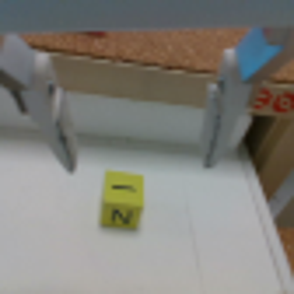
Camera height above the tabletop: 11 inches
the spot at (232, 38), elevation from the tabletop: 4 inches
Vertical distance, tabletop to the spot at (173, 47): 4 inches
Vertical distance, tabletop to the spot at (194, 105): 3 inches
